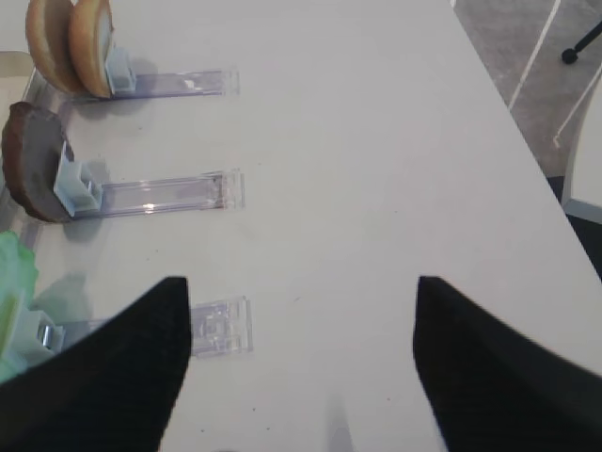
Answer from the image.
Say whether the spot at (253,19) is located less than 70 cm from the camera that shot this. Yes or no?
yes
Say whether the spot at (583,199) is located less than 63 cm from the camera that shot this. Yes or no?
yes
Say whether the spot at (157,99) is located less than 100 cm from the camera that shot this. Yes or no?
yes
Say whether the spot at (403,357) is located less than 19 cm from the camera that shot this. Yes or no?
no
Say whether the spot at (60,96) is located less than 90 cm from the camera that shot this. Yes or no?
yes
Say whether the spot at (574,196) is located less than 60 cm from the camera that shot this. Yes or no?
yes
